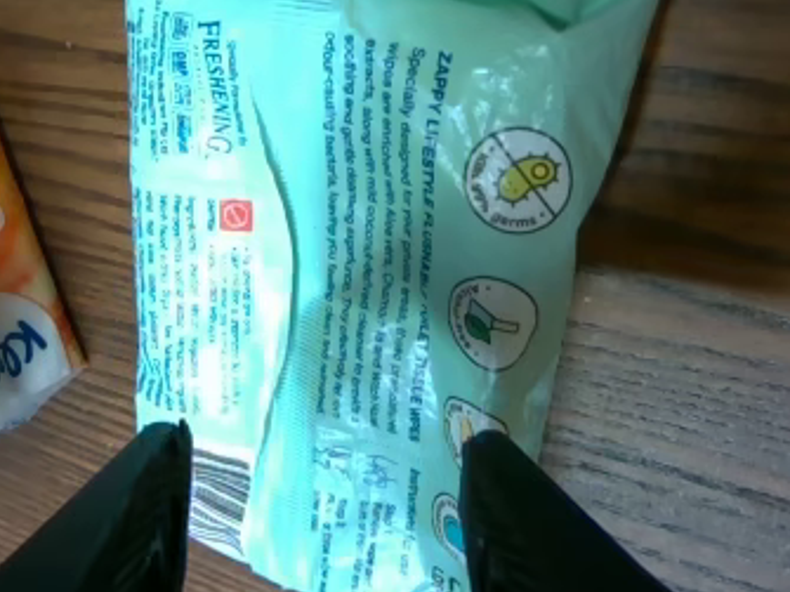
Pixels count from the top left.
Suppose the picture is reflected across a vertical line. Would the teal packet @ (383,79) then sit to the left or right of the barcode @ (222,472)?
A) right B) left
B)
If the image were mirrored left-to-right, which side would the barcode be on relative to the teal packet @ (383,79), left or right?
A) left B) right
B)
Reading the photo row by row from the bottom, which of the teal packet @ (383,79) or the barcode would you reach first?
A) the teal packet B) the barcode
B)
